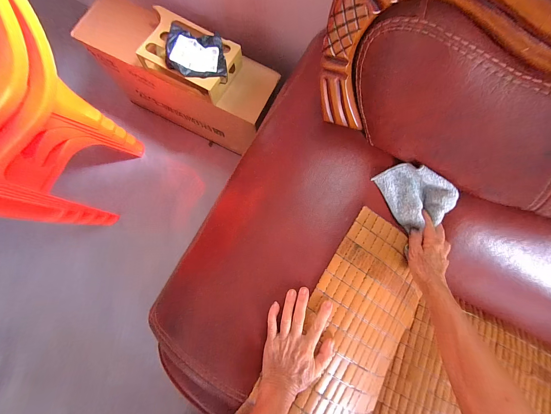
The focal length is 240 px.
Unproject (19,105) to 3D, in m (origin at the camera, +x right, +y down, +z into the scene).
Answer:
(-0.571, -0.226, 0.536)

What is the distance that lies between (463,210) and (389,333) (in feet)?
0.871

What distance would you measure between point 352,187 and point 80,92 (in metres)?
1.549

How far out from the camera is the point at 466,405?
27.5cm

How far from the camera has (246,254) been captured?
42.8 centimetres

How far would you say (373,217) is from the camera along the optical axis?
1.424 feet

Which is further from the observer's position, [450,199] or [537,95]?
[450,199]

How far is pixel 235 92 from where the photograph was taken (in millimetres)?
722

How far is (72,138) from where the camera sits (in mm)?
727

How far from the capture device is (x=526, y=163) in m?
0.346

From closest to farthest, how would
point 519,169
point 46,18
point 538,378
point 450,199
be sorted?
point 519,169 → point 450,199 → point 538,378 → point 46,18

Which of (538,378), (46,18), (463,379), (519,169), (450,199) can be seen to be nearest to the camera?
(463,379)

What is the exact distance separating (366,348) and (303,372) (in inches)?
5.00

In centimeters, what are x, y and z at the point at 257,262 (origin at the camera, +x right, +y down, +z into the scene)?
(-3.2, 9.7, 41.9)

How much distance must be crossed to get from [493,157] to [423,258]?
7.26 inches

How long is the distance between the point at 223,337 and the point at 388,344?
301 millimetres

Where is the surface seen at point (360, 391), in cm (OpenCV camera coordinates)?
(14.5, 31.5, 41.0)

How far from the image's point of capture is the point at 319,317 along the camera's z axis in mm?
384

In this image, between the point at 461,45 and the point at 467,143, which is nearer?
the point at 461,45

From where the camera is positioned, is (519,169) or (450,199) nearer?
(519,169)

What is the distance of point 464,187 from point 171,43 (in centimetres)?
75.9

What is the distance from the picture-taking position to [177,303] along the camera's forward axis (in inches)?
17.77

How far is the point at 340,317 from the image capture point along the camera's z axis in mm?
402
